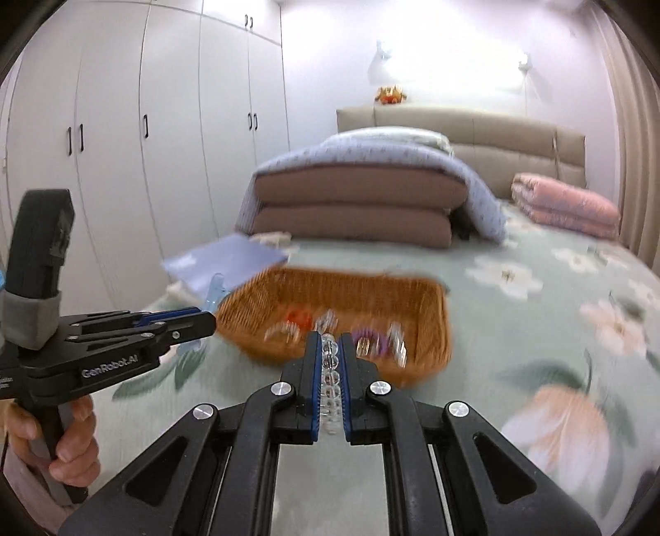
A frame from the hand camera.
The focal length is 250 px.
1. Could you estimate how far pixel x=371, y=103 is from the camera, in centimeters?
159.0 cm.
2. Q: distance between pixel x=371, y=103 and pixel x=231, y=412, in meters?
2.061 m.
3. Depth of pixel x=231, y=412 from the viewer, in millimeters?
70 mm.
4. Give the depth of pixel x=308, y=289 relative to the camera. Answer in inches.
16.4 in.
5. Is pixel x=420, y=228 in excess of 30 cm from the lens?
Yes.
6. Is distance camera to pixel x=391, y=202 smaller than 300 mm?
No.
